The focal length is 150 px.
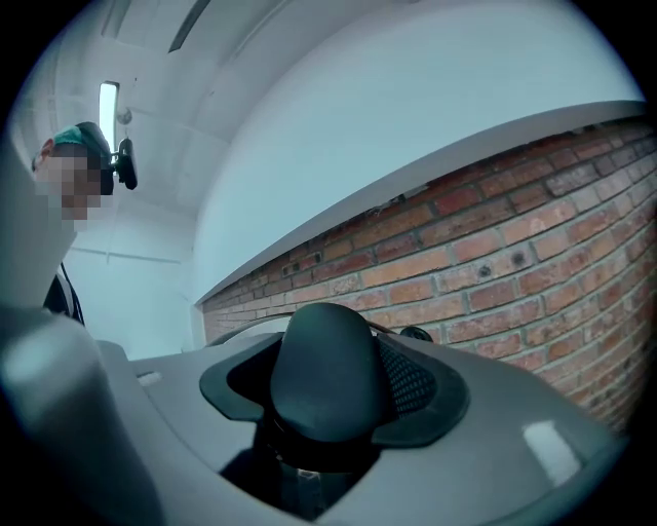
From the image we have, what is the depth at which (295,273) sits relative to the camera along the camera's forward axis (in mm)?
610

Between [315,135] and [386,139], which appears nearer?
[386,139]

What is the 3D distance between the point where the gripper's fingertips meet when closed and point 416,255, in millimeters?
328

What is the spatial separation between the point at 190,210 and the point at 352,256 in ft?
10.80

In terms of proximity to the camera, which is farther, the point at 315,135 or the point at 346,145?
the point at 315,135

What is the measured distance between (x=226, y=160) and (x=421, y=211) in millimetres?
1800

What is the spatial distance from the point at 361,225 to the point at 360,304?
22.9 cm

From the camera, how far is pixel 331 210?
36.0 cm

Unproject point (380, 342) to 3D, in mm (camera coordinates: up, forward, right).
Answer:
(-48, 81, 30)

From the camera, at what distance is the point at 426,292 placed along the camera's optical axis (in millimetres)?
322

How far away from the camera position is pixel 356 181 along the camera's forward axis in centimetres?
30.4

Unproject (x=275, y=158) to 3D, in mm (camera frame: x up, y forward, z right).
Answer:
(406, 540, -215)

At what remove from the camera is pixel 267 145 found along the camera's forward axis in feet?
2.04

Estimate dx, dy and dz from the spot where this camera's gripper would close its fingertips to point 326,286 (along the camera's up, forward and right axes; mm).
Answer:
(-34, 399, 0)

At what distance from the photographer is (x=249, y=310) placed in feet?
2.81

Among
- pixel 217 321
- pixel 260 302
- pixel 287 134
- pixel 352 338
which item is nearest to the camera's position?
pixel 352 338

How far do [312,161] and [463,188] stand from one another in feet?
1.30

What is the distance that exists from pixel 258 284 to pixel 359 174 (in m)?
0.75

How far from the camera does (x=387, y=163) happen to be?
0.26 meters

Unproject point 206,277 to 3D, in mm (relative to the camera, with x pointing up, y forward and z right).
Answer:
(-159, 1153, -1076)

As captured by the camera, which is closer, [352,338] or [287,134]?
[352,338]

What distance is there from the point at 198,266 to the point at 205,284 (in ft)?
1.98

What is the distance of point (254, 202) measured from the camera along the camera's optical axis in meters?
0.60

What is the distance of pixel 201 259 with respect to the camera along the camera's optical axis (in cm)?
140.9

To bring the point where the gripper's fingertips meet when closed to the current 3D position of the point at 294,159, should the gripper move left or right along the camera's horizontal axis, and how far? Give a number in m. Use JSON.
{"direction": "left", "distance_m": 0.109}

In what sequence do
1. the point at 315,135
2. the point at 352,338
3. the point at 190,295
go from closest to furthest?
the point at 352,338, the point at 315,135, the point at 190,295

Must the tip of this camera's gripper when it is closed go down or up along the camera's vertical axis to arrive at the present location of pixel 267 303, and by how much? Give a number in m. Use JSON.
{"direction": "down", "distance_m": 0.166}
